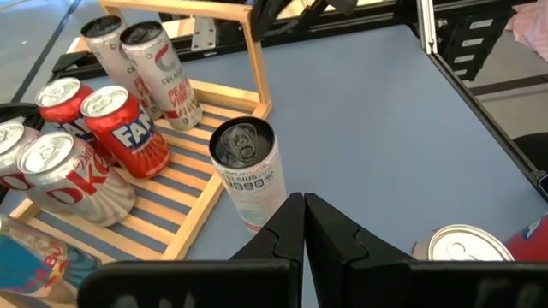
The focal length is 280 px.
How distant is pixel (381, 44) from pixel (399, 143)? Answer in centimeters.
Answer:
24.6
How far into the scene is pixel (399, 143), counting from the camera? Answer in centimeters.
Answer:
39.1
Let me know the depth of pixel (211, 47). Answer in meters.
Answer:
0.546
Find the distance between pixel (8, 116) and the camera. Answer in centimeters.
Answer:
48.1
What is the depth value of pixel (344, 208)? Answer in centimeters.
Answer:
34.1
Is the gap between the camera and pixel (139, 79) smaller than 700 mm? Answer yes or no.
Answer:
Yes.
